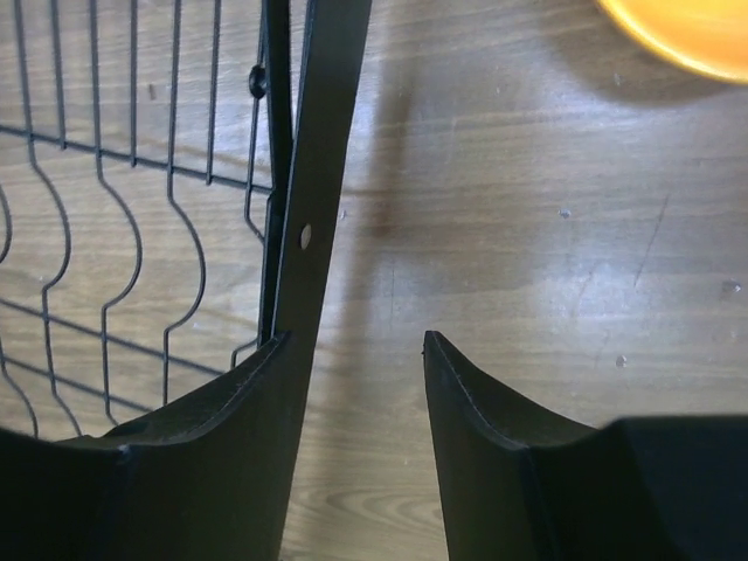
> If the hand keeps moving straight where it points, how far until the fingertips are level with the orange-yellow bowl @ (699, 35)?
That'd be 1.5 inches.
> Identify whether the orange-yellow bowl is left or right of the gripper in the image.
Easy: right.
